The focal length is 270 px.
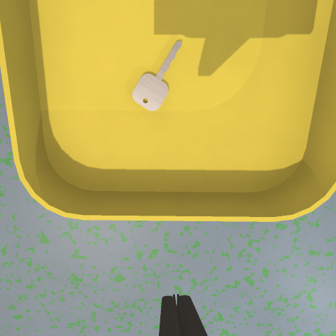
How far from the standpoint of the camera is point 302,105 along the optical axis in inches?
9.38

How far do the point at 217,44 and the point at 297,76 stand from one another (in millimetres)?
71

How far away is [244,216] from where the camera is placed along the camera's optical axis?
213mm

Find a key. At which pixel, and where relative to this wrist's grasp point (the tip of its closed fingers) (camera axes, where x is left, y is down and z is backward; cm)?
(154, 85), offset (1.4, -11.4, -12.8)

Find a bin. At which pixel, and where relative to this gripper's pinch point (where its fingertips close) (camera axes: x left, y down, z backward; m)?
(217, 119), offset (-0.039, -0.088, -0.144)

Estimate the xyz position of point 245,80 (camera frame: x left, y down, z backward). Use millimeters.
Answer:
(-63, -72, -229)

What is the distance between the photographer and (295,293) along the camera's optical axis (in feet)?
0.99

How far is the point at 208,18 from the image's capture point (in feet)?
0.70

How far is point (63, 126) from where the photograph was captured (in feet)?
0.75

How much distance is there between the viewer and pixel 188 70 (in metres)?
0.22

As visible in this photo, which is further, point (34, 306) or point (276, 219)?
point (34, 306)

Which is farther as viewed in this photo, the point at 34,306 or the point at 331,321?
the point at 331,321

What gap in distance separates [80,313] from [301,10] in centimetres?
35.5

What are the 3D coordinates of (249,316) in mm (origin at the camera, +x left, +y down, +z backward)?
(-90, 165, -308)

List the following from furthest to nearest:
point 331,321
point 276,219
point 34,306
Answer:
1. point 331,321
2. point 34,306
3. point 276,219

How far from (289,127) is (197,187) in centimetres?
9.4

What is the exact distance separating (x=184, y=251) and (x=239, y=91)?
16.2 cm

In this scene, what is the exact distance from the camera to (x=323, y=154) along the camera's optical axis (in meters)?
0.23

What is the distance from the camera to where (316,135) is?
0.23 meters
